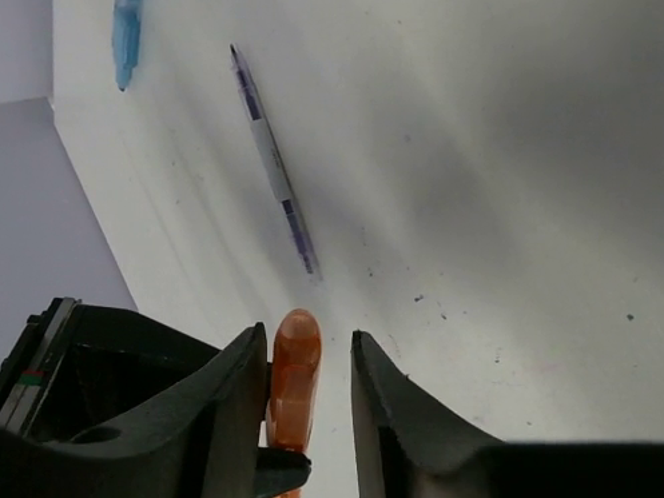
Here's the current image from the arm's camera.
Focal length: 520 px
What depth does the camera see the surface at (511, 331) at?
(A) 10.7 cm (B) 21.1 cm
B
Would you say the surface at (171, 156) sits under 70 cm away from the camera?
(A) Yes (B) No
A
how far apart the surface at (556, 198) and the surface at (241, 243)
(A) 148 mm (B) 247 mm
B
